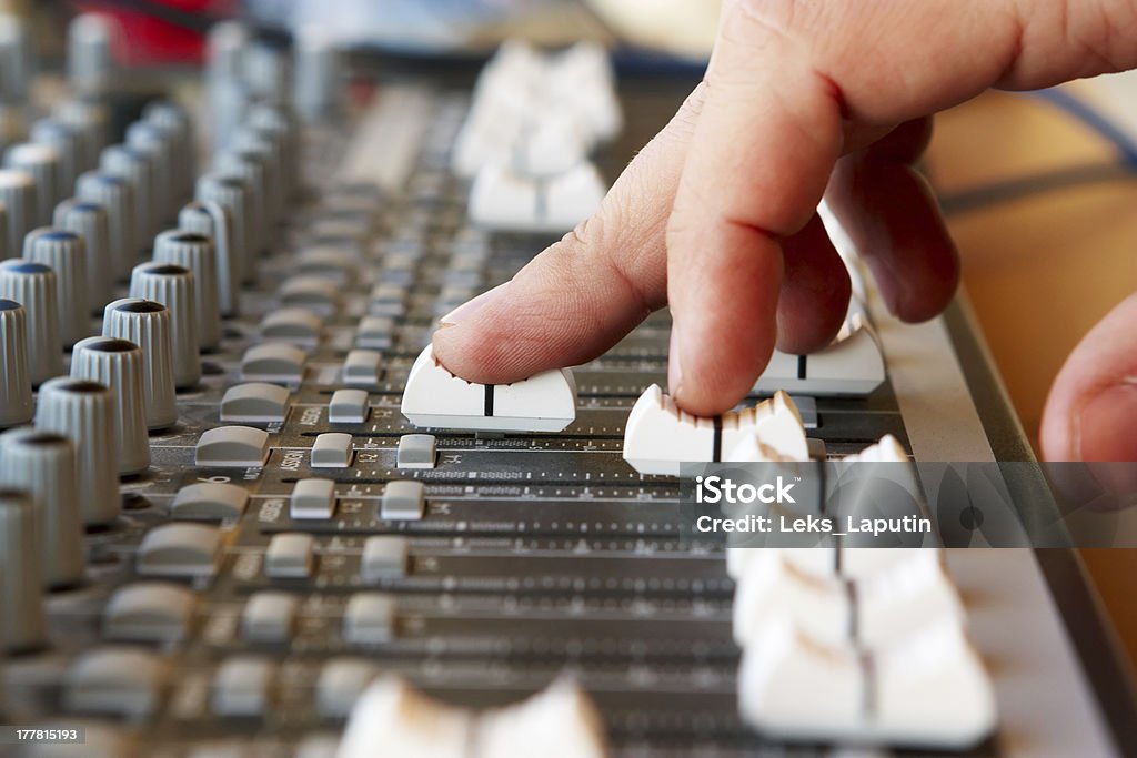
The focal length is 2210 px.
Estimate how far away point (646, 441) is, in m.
0.290
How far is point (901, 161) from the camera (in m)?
0.363
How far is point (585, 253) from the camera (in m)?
0.322
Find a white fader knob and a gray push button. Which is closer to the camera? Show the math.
White fader knob: at (486, 400), depth ≈ 30.6 cm
Gray push button: at (148, 613), depth ≈ 24.6 cm
Comparison: 24.6 < 30.6
Answer: gray push button
